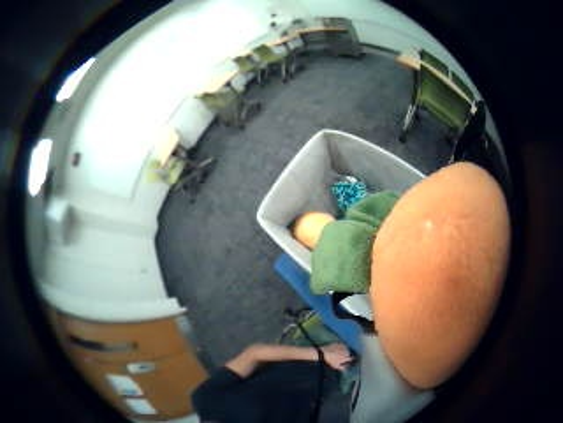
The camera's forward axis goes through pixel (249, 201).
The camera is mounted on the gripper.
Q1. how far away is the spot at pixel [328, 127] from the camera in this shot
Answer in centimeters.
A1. About 113.4 cm

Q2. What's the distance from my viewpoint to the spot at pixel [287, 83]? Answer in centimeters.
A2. About 168.0 cm

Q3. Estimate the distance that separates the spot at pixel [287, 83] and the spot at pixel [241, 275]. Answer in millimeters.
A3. About 2780 mm

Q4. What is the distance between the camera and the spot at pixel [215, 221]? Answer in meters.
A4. About 1.797 m

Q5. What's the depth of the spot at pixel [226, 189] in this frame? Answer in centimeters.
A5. About 181.8 cm

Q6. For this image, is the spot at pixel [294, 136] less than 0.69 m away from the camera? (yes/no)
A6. No

